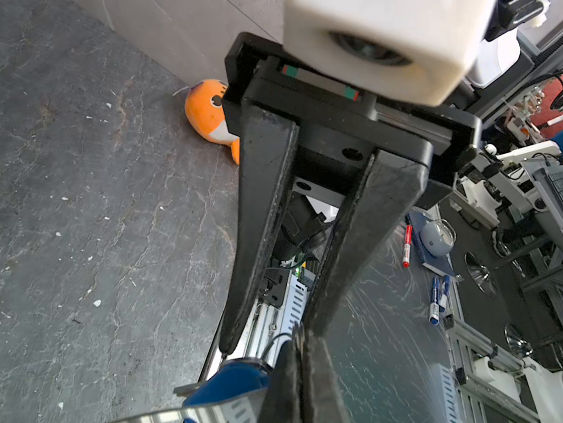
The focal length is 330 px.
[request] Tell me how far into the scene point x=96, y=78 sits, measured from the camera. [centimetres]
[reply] The camera is 60.5cm from point x=96, y=78.
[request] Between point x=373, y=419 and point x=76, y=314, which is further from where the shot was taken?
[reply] Point x=373, y=419 is more distant.
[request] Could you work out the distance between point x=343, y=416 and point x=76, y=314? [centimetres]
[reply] Around 42.9cm, point to point.
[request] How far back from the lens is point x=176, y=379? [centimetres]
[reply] The camera is 44.2cm from point x=176, y=379.
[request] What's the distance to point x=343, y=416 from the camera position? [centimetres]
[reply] Roughly 7.5cm.
